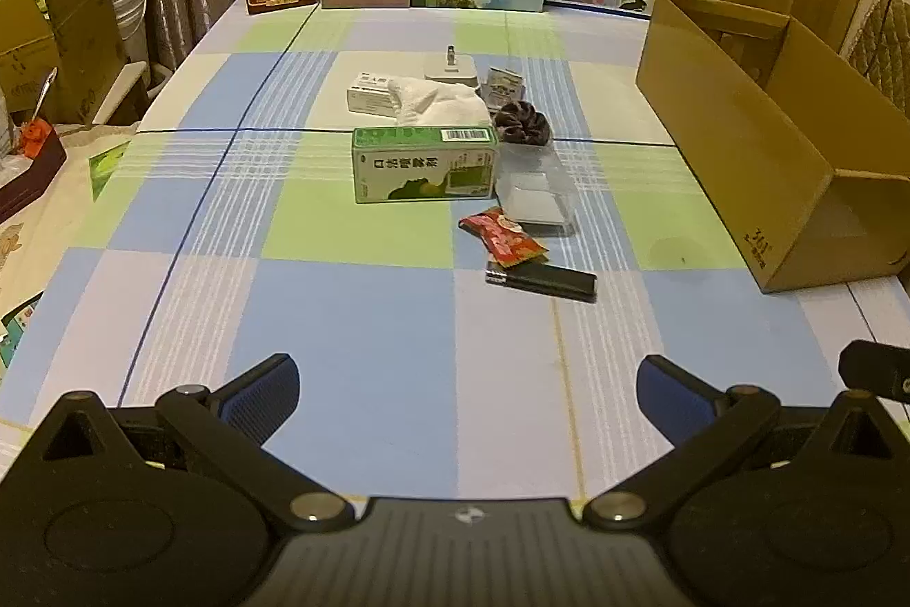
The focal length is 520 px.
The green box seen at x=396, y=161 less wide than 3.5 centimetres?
no
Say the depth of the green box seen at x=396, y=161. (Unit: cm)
39.5 centimetres
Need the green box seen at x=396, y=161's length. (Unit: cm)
11.2 centimetres
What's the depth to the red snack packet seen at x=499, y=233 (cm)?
38.2 centimetres
